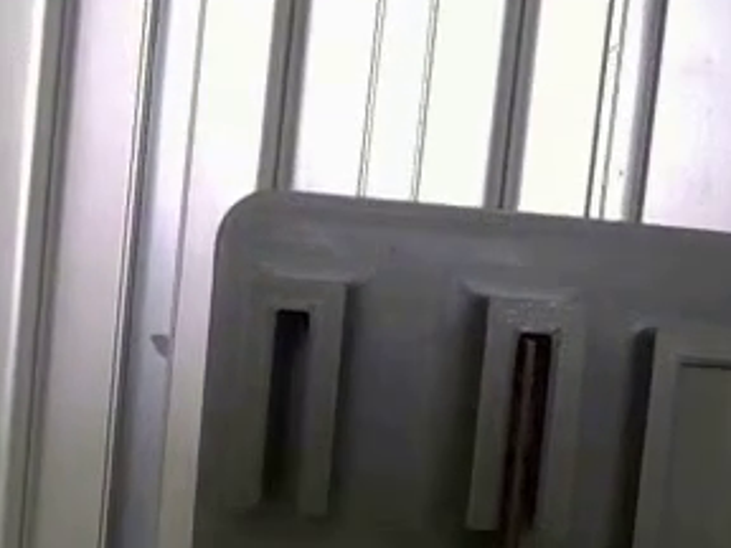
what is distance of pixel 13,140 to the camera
~18.0 cm.
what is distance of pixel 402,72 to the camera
~17.9 cm.
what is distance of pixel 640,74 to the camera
~17.8 cm.
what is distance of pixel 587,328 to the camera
~16.5 cm.
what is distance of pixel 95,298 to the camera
~17.8 cm.
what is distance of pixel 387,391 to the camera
~16.7 cm.
